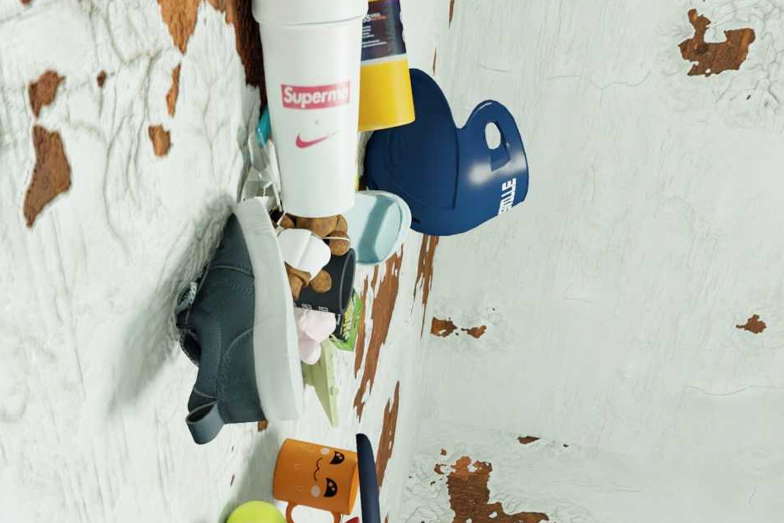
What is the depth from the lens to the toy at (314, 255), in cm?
74.7
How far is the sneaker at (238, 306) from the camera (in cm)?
57.2
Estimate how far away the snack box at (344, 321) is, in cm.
116.0
